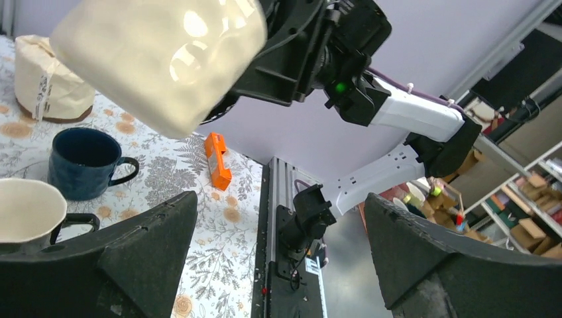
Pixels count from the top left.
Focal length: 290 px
Question: How far left or right should I steer the arm to line up with the mug at (34, 216)?
Answer: Left by 27.9 cm.

Question: What's the forward offset of the mug at (34, 216) from the fingertips along the tool axis?
Answer: About 7.5 cm.

